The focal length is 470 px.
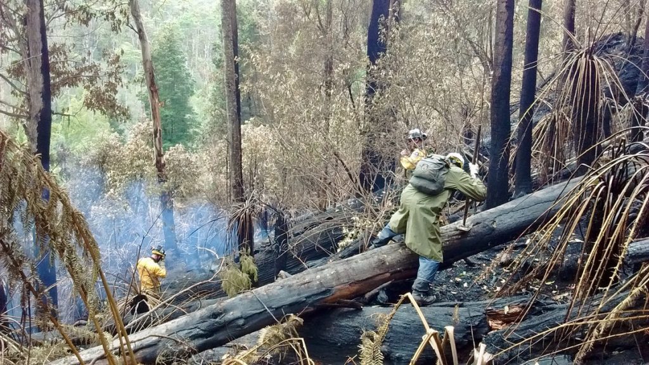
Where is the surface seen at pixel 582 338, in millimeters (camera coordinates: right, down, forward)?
(1721, 1041, 3104)

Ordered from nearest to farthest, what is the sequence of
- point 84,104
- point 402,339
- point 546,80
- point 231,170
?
point 402,339 < point 546,80 < point 231,170 < point 84,104

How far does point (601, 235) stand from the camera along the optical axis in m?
2.44

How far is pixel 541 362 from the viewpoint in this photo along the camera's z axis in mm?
3195

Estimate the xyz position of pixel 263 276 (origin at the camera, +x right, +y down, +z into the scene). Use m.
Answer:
(-1.07, 1.66, 8.20)

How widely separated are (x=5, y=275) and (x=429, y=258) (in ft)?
11.1

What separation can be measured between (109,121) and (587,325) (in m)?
18.9

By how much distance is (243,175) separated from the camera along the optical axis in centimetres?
1193

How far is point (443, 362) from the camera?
1550mm

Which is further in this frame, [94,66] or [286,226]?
[94,66]

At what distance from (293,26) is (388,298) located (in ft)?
36.8

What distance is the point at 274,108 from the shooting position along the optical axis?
11156 millimetres

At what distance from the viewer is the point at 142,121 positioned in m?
16.2

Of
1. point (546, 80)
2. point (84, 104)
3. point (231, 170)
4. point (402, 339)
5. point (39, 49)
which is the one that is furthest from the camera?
point (84, 104)

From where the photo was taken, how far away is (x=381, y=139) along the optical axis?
9531 millimetres

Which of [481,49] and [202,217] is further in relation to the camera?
[202,217]

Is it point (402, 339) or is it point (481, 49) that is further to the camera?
point (481, 49)

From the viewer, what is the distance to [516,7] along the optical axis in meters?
13.6

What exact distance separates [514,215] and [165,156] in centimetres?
1144

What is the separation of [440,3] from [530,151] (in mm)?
4043

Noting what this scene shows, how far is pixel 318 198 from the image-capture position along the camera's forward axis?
352 inches

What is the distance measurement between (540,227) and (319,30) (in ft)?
37.0

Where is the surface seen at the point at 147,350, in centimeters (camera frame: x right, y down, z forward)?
(-156, 149, 411)
